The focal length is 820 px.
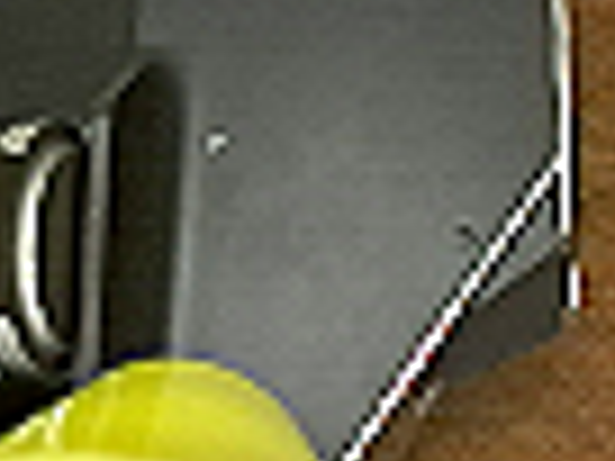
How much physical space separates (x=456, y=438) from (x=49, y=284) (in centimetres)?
42.5

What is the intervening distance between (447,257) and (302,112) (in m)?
0.106

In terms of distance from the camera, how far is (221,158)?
0.431 m

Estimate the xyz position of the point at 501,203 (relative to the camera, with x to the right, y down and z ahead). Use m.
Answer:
(0.094, -0.013, 0.412)

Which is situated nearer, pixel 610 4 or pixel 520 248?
pixel 520 248

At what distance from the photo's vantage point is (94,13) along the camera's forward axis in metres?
0.501

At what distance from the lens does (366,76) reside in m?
0.435

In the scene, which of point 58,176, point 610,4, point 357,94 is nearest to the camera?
point 58,176

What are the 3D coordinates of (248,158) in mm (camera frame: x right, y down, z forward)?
(-32, -38, 430)

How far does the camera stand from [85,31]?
498 mm

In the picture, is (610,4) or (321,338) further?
(610,4)

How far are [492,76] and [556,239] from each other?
0.289ft

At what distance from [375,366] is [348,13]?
188 mm

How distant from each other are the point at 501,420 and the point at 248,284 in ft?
1.094

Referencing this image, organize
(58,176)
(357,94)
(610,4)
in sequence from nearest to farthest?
(58,176)
(357,94)
(610,4)

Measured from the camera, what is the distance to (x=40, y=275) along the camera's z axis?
1.171 feet

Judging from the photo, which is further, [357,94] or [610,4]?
[610,4]

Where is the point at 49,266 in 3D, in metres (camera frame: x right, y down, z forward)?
(-0.118, 0.017, 0.363)

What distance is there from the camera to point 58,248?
1.213 ft

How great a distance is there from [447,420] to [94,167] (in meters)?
0.431

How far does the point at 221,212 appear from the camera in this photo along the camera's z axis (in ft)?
1.394

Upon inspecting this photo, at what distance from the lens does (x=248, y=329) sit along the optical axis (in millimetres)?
410

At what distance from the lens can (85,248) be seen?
38.5 centimetres
